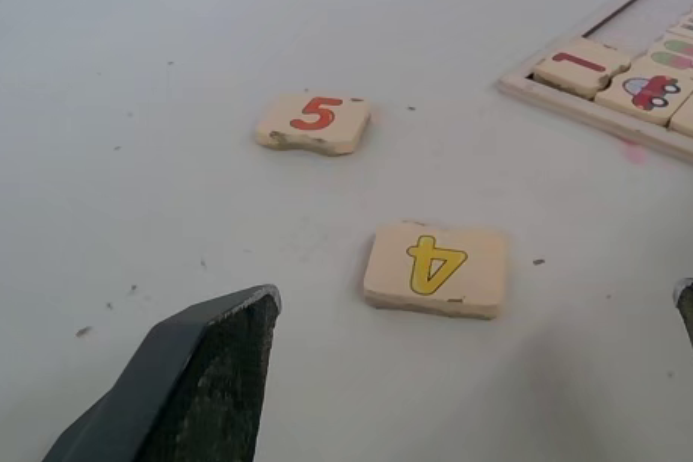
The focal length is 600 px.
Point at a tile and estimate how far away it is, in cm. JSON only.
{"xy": [426, 267], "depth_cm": 15.0}
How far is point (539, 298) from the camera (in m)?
0.15
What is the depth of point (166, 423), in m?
0.06
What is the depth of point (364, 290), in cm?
14.6
